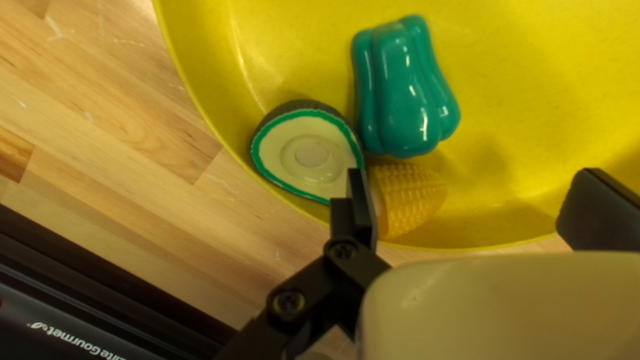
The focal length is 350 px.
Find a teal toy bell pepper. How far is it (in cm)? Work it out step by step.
Pixel: (407, 111)
Edge pixels: (378, 26), (419, 154)
Size in the image = sqrt((419 - 378)**2 + (154 - 26)**2) = 134 px
True size ~ 5.6 cm
Depth = focal length * true size / size in the image = 350 * 5.6 / 134 = 14.6 cm
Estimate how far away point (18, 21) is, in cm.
15.9
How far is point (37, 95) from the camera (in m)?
0.179
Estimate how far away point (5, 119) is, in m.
0.187
